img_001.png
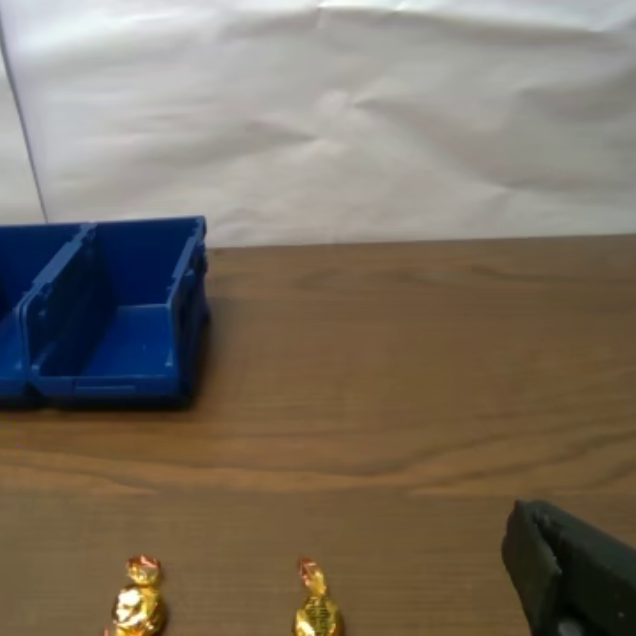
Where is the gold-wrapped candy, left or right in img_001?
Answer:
left
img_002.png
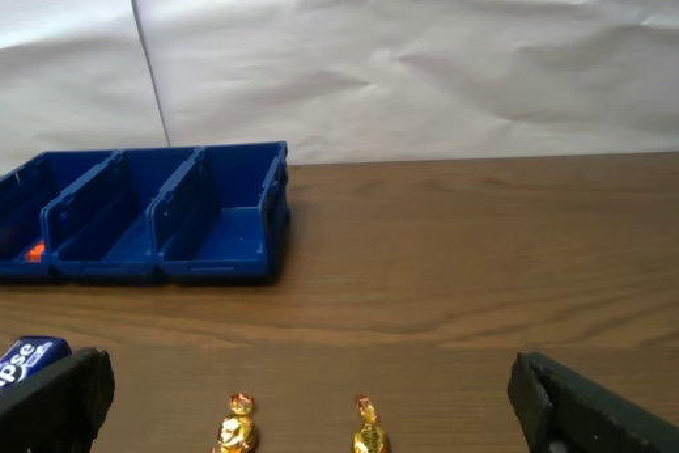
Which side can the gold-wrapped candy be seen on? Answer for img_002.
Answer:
left
